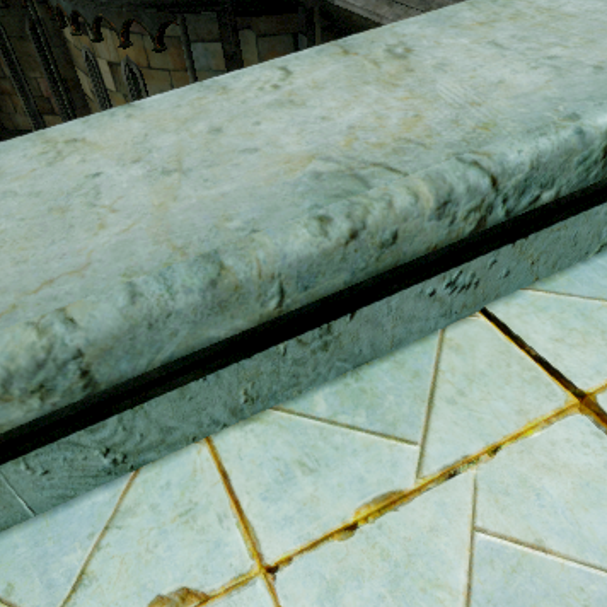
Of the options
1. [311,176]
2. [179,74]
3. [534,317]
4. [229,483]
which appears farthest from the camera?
[179,74]

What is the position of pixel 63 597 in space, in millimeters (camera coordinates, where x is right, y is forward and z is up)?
(-489, 1114, -590)

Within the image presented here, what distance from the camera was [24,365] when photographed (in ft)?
2.73

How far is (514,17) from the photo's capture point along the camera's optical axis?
5.23 feet

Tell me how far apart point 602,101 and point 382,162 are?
509 mm

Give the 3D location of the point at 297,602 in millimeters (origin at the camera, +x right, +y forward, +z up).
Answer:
(-18, 1103, -569)

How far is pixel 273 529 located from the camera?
3.90 feet

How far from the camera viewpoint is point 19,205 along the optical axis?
3.62 ft

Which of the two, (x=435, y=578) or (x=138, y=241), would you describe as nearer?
(x=138, y=241)

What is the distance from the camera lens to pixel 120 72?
271 inches

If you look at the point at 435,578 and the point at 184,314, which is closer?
the point at 184,314

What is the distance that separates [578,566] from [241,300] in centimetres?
81

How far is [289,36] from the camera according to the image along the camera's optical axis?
226 inches

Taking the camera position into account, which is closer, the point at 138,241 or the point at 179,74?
the point at 138,241

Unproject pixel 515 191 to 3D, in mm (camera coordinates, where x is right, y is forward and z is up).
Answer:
(425, 1139, 232)

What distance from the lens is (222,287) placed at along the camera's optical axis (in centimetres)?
93

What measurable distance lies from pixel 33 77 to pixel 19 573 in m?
12.0

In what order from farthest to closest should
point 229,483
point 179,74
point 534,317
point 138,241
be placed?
point 179,74 > point 534,317 > point 229,483 > point 138,241

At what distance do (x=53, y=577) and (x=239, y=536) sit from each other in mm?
395

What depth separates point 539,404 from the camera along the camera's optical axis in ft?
4.47

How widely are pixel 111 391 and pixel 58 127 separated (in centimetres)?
76

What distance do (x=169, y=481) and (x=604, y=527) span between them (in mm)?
903

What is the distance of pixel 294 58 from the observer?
1.54 m
